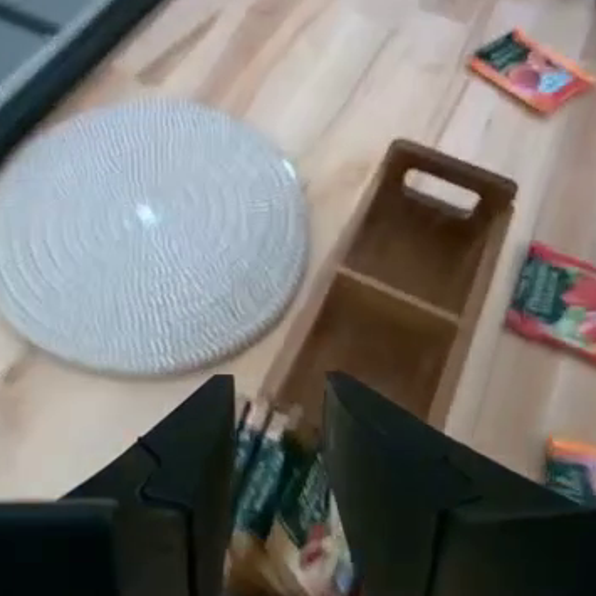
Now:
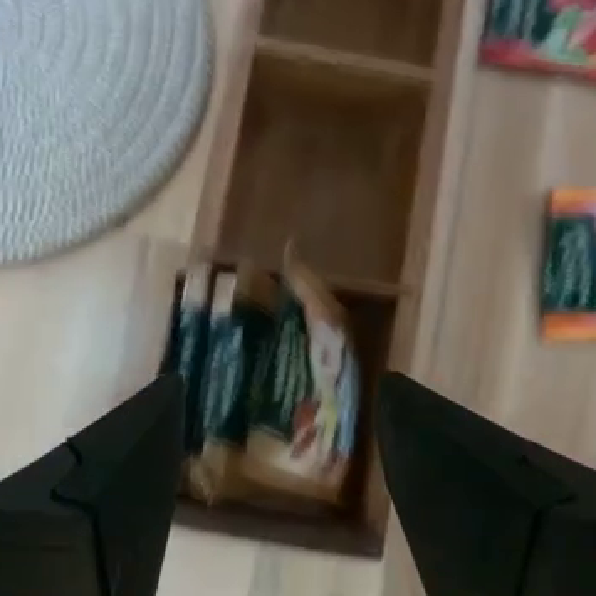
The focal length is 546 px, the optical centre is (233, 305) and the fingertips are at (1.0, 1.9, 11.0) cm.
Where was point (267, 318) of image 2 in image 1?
[303, 454]
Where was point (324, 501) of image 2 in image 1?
out of view
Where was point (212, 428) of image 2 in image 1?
[243, 519]
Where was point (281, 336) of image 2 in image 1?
[311, 467]
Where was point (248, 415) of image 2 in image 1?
[274, 512]
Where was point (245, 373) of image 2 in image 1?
[278, 489]
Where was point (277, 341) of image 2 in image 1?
[308, 469]
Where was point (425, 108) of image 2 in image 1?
[452, 342]
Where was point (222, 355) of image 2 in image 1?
[264, 470]
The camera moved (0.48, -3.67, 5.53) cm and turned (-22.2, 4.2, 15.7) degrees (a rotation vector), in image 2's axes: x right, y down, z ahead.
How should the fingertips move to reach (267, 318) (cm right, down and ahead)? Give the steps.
Match in image 1: (303, 454)
Lens distortion: small
Without the rotation = (303, 454) rotated by (22.2, -4.2, -15.7) degrees = (269, 222)
Disparity in y = 222 - 318 = -96 px
Pixels from centre = 222 - 305 = -83 px
Depth = (focal length · move down - pixels from centre · move ahead) / disparity = (546 · (-3.67) - (-83) · 5.53) / (-96) = (-2003.82 - (-458.99)) / (-96) = -1544.83 / (-96) = 16.1 cm
Right of the camera = (x - centre x) · depth / focal length = (267 - 233) · 16.1 / 546 = 1.0 cm
Down from the camera = (y - centre y) · depth / focal length = (318 - 305) · 16.1 / 546 = 0.4 cm
Offset = (right, down, depth) - fingertips = (1.0, 0.4, 16.1) - (1.0, 1.9, 11.0) = (0.0, -1.5, 5.1) cm
Between the fingers? no
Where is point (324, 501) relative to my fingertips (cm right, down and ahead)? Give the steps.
Match in image 1: out of view, so can't triangulate
Estimated depth ≈ 16.1 cm
Right of the camera = (x - centre x) · depth / focal length = (324 - 233) · 16.1 / 546 = 2.7 cm
Down from the camera = (y - centre y) · depth / focal length = (501 - 305) · 16.1 / 546 = 5.8 cm
Offset = (right, down, depth) - fingertips = (2.7, 5.8, 16.1) - (1.0, 1.9, 11.0) = (1.7, 3.9, 5.1) cm
Between the fingers? no
